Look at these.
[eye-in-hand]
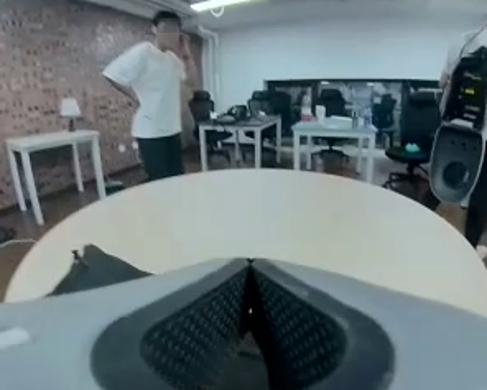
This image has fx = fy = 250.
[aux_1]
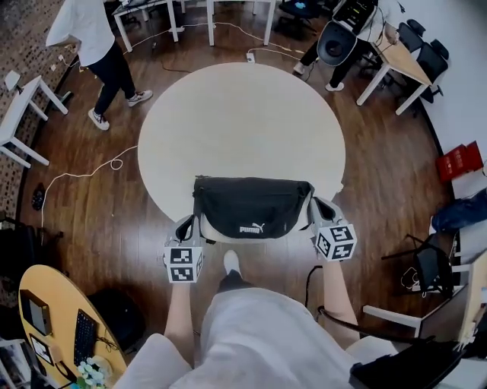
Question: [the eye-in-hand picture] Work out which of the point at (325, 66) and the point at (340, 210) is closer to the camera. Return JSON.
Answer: {"value": "point at (340, 210)"}

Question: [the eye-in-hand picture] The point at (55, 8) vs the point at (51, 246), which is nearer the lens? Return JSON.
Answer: {"value": "point at (51, 246)"}

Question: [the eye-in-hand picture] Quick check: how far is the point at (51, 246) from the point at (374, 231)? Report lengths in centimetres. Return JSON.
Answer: {"value_cm": 76.9}

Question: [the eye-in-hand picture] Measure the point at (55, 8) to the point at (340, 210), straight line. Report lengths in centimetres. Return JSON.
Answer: {"value_cm": 338.2}

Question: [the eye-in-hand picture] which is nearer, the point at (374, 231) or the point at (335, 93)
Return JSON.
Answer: {"value": "point at (374, 231)"}

